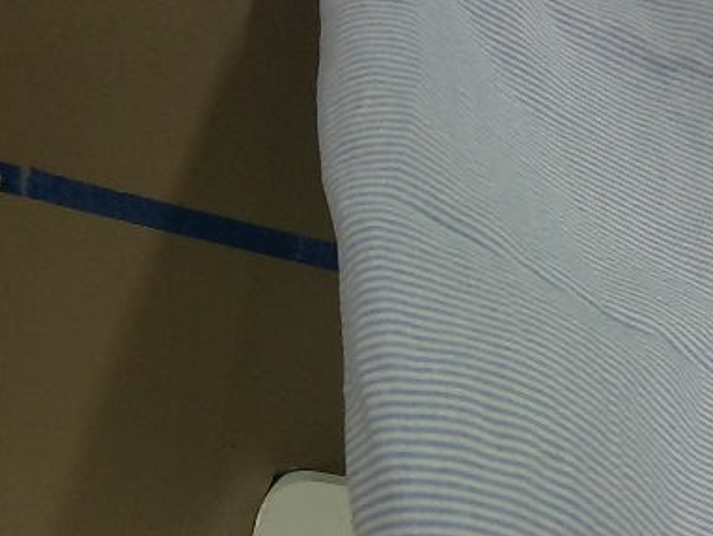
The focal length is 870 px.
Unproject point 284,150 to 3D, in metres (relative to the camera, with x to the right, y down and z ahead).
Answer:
(-0.026, -0.042, 0.315)

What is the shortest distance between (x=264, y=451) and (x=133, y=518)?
0.181 feet

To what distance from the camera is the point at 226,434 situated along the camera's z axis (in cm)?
32.2

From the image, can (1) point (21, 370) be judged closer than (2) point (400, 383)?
No

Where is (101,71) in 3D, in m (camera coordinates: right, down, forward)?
(-0.088, -0.068, 0.307)

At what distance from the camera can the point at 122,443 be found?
31.8cm

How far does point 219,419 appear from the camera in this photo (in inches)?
12.66

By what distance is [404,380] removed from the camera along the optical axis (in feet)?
0.592

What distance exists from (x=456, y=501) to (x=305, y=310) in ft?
0.515

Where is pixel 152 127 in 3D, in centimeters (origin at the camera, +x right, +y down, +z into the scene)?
(-7.2, -4.9, 31.0)

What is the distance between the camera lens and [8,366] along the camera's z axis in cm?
31.1

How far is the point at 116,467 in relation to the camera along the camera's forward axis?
0.318m

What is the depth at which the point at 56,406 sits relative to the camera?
314mm

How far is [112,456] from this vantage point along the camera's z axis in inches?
12.51

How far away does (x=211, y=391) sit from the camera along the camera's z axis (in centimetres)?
32.0

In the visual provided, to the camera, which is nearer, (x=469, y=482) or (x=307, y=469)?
(x=469, y=482)

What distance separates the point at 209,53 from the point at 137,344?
0.351 ft

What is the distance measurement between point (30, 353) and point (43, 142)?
75mm

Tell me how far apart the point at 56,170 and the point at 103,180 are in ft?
0.053

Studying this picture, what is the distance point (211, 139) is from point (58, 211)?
0.060m

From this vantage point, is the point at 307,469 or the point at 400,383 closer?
the point at 400,383
